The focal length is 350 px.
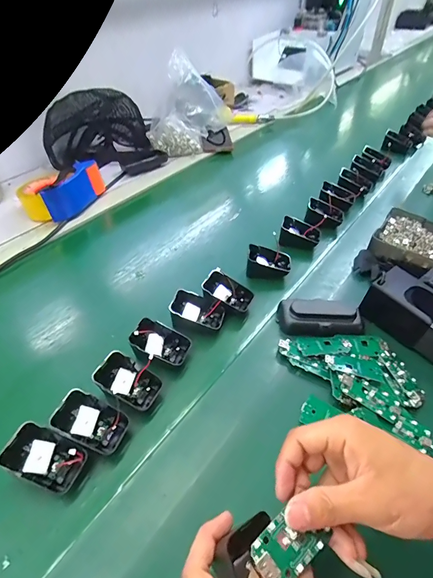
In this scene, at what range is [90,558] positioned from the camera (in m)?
0.285

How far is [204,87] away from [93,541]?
83.4 centimetres

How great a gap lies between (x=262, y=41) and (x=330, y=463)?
4.920 feet

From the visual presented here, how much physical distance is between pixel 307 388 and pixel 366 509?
17.0cm

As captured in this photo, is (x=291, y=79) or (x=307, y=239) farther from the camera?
(x=291, y=79)

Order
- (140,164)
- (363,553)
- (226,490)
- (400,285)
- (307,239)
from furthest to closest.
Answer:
(140,164), (307,239), (400,285), (226,490), (363,553)

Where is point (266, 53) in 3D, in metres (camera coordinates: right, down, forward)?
(0.192, -0.895, 1.339)

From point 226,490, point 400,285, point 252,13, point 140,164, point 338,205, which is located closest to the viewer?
point 226,490

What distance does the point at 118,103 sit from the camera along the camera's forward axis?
2.713ft

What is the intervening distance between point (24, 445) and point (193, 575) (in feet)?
0.653

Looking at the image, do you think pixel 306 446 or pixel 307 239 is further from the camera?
pixel 307 239

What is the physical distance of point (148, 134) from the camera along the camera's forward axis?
2.915ft

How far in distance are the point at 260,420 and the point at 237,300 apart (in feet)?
0.556

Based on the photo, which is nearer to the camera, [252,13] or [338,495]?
[338,495]

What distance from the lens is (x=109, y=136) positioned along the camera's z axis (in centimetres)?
89.0

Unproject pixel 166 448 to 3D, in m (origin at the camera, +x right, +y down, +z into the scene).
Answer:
(-0.049, 0.157, 0.347)

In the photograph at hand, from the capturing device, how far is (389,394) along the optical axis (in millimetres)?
383

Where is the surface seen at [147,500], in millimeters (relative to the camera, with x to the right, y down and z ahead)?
(-62, 188, 313)

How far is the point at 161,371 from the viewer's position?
42.5 centimetres

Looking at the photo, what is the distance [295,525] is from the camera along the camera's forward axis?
0.231 metres

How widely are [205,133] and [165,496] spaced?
2.542ft

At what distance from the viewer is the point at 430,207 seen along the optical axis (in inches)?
29.24

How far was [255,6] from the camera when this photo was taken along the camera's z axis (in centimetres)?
123.4
